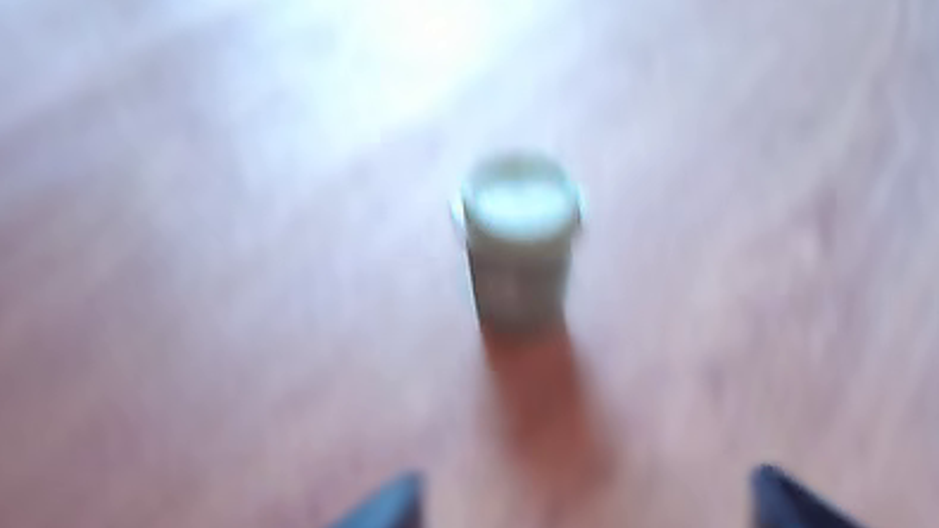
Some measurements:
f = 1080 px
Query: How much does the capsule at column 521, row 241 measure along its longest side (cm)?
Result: 5.3
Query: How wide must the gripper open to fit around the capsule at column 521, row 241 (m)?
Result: 0.029
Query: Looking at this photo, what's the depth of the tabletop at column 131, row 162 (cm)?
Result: 38.2
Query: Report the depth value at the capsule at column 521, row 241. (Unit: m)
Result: 0.284
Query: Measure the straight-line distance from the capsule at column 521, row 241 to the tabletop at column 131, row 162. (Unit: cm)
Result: 17.2
